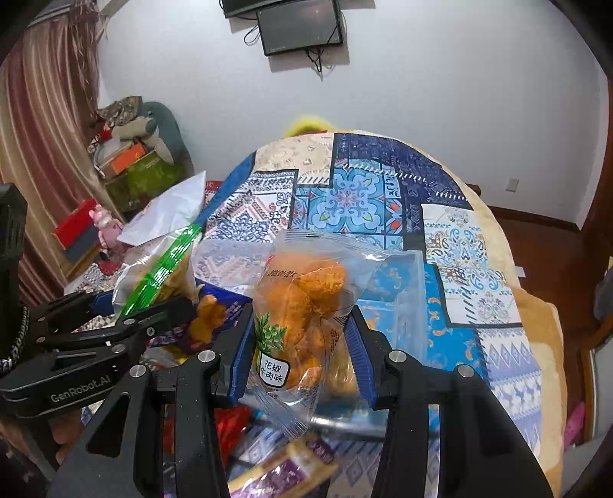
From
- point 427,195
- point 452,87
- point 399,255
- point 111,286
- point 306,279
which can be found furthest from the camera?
point 452,87

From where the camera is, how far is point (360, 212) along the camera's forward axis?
1.273 ft

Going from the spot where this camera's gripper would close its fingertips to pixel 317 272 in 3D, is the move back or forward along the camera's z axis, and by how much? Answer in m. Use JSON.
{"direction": "back", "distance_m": 0.027}

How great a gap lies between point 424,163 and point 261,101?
1.051 m

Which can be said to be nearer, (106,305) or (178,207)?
(106,305)

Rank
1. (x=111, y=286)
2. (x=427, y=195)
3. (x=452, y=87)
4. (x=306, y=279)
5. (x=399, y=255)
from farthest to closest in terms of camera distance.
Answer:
1. (x=452, y=87)
2. (x=111, y=286)
3. (x=427, y=195)
4. (x=399, y=255)
5. (x=306, y=279)

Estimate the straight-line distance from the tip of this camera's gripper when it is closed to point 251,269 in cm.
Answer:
22.0

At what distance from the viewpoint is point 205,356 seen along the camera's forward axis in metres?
0.078

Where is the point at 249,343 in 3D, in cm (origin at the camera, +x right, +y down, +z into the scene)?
(-2.1, 3.7, 9.4)

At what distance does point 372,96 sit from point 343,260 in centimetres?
120.9

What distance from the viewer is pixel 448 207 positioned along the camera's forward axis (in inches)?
14.04

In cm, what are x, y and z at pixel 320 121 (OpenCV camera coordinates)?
(11.1, -71.7, 113.3)

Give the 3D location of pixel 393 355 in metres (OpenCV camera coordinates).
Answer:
(0.034, 0.037, 0.076)

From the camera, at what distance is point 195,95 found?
44.71 inches

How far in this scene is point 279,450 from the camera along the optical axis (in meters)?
0.140

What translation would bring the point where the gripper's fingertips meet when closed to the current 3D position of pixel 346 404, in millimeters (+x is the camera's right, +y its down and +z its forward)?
(40, 94, 45)

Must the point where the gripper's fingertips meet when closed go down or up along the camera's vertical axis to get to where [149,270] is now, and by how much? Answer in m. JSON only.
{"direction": "up", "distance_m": 0.027}

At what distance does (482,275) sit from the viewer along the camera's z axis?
0.819ft

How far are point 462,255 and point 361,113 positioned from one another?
1038 mm

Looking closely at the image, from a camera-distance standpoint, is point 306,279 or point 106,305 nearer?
point 306,279

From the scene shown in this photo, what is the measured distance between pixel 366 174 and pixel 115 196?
5.392 feet

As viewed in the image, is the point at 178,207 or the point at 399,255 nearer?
the point at 399,255

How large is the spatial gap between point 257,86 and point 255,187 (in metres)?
1.005

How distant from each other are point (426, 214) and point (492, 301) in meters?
0.188

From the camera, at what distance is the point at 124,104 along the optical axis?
113.2 centimetres

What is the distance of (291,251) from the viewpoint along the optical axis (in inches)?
4.66

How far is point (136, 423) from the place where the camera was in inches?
1.59
